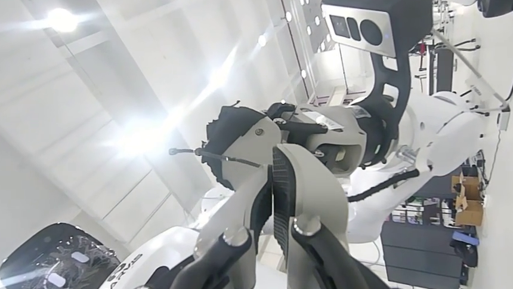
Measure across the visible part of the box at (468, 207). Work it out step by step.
Real span ≈ 74.7 cm
Opposite edges: (466, 177), (470, 225)
Span in the image = √((470 - 466)² + (225 - 177)²) = 48 px
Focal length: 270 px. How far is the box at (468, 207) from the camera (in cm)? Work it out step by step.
Distance = focal length × real span / span in the image = 270 × 74.7 / 48 = 420.2 cm
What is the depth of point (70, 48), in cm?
401.7
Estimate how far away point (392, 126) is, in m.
0.232
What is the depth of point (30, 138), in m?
3.792
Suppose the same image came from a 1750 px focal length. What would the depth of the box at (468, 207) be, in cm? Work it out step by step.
Distance = focal length × real span / span in the image = 1750 × 74.7 / 48 = 2723.4 cm
